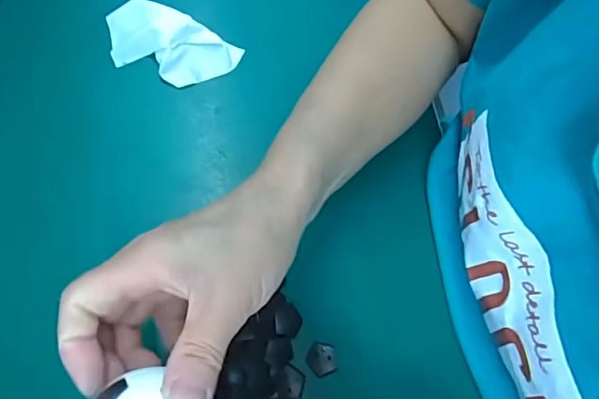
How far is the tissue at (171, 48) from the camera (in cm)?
38.4
